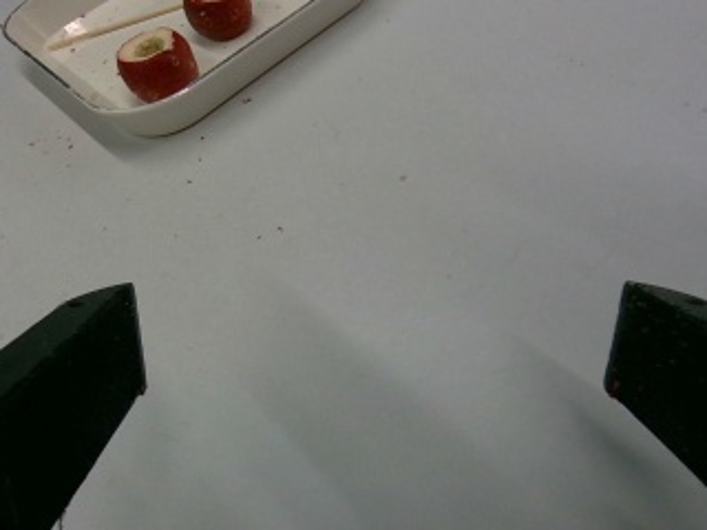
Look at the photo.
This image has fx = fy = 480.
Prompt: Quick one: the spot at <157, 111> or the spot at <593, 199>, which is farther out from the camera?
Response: the spot at <157, 111>

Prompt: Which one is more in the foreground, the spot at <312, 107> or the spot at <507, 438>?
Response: the spot at <507, 438>

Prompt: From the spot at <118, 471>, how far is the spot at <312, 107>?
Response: 13.9 centimeters

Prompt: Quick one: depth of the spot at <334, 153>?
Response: 17.0 centimeters

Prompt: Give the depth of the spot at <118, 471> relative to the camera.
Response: 11.7 centimeters

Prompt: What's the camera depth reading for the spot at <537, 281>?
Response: 13.0 centimeters

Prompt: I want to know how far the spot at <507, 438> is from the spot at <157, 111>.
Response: 15.7 centimeters

